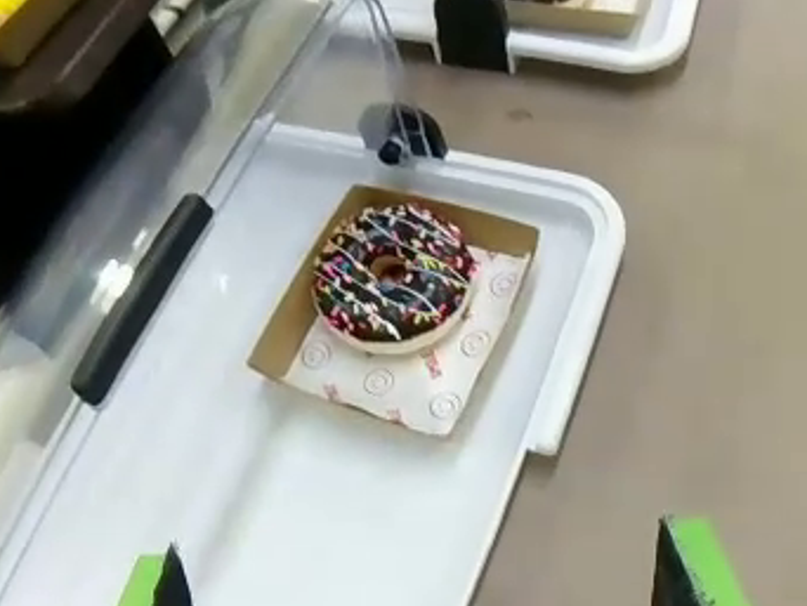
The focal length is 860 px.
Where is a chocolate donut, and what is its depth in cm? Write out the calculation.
Location: (395, 269)
Opposite edges: (354, 345), (432, 213)
Span in pixels = √((432 − 354)² + (345 − 213)²) = 153 px
Actual span ≈ 9.2 cm
Distance = focal length × actual span ÷ span in pixels = 860 × 9.2 ÷ 153 = 51.7 cm
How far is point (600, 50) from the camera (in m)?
0.576
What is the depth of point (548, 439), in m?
0.434
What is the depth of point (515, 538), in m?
0.439
